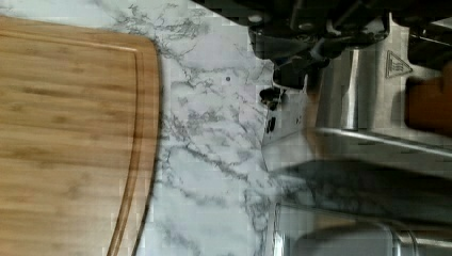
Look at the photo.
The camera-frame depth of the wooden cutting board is 37.1 cm.
